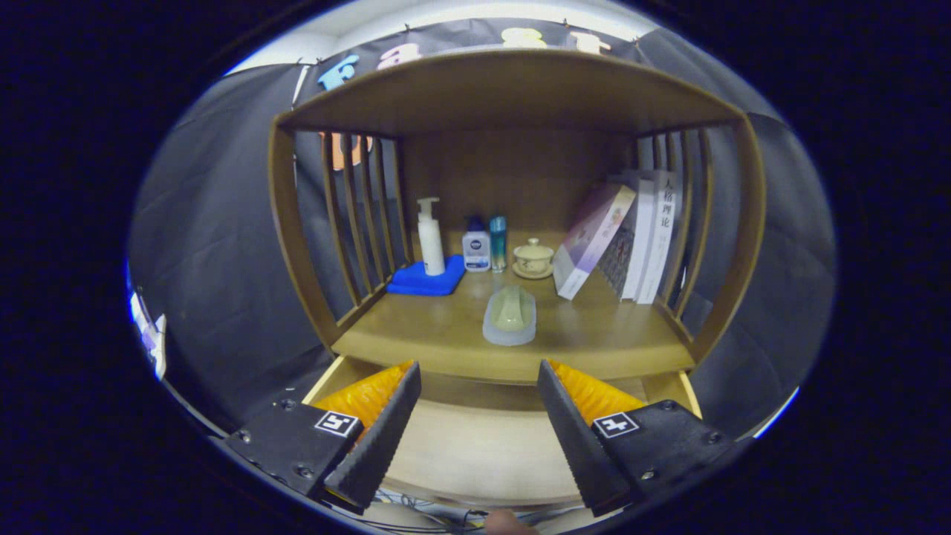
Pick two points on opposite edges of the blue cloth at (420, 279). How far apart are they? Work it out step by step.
Real size: about 16.6 cm
Edges: (387, 286), (464, 272)
Size in pixels = sqrt((464 - 387)^2 + (286 - 272)^2) = 78 px
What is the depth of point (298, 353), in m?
0.856
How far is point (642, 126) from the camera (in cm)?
25.9
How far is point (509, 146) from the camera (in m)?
0.438
